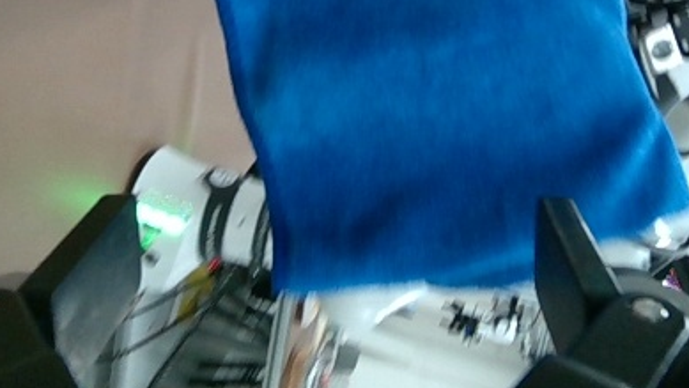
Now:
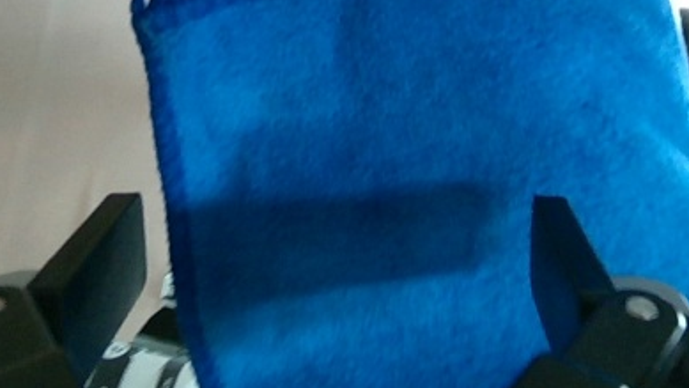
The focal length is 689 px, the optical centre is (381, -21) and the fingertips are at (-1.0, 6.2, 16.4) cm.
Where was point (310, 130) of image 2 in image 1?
out of view
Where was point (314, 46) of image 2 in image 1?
out of view
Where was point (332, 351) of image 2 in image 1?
[338, 134]
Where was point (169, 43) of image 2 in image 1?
out of view
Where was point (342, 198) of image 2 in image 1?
[336, 35]
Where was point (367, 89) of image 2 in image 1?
out of view
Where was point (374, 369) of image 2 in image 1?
[367, 145]
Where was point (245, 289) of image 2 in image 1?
[278, 93]
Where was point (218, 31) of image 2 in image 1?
out of view
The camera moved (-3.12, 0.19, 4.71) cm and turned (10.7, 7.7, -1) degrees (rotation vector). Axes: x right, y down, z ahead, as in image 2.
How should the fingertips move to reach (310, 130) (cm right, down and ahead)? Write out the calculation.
In image 1: out of view, so can't triangulate
Depth ≈ 16.6 cm
Right of the camera = (x − centre x) × depth / focal length = (310 − 381) × 16.6 / 689 = -1.7 cm
Down from the camera = (y − centre y) × depth / focal length = (130 − (-21)) × 16.6 / 689 = 3.6 cm
Offset = (right, down, depth) − fingertips = (-1.7, 3.6, 16.6) − (-1.0, 6.2, 16.4) = (-0.7, -2.6, 0.2) cm
Is that point where the fingertips would close? no
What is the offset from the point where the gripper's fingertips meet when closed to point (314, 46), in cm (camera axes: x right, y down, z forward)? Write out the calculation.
In image 1: out of view, so can't triangulate
Depth ≈ 16.8 cm
Right of the camera = (x − centre x) × depth / focal length = (314 − 381) × 16.8 / 689 = -1.6 cm
Down from the camera = (y − centre y) × depth / focal length = (46 − (-21)) × 16.8 / 689 = 1.6 cm
Offset = (right, down, depth) − fingertips = (-1.6, 1.6, 16.8) − (-1.0, 6.2, 16.4) = (-0.6, -4.6, 0.4) cm
Is that point where the fingertips would close? no
